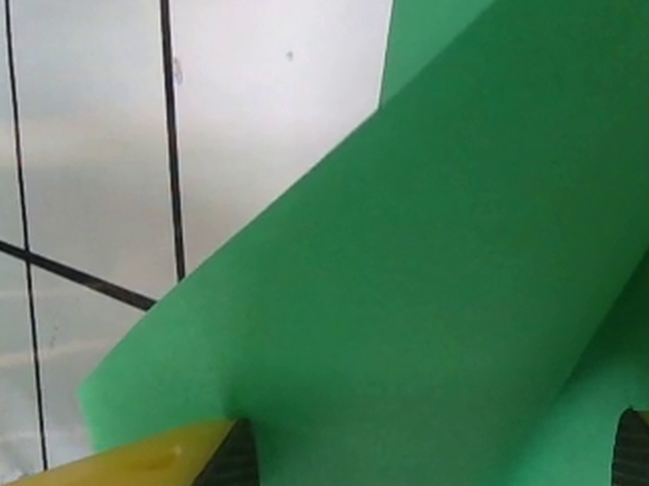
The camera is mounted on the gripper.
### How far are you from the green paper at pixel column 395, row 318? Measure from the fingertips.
0.018 m

